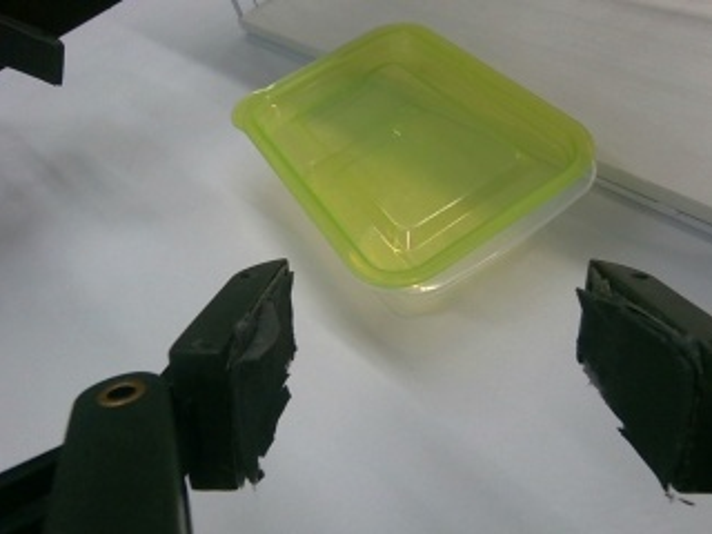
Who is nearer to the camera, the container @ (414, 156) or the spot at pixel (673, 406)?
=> The spot at pixel (673, 406).
